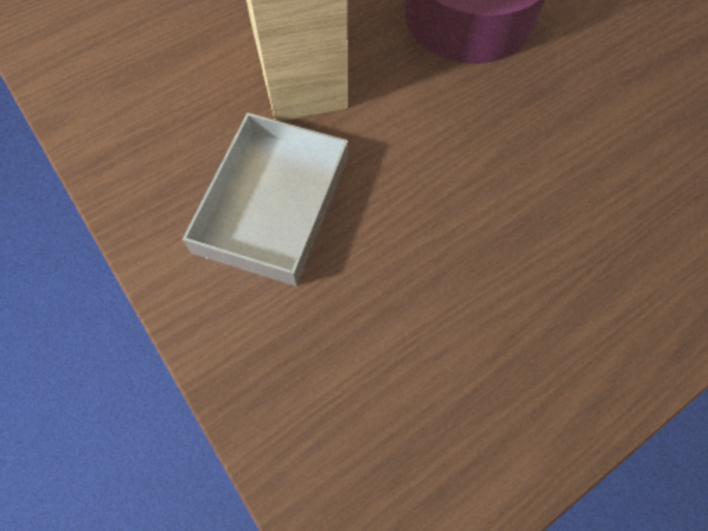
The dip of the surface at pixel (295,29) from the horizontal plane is 90 degrees.
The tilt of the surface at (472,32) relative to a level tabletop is 90 degrees.
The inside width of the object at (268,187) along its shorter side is 7 cm.
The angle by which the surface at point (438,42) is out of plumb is 0 degrees.
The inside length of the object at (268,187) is 10 cm.
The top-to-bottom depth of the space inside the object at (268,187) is 2 cm.
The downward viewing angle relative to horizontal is 66 degrees.
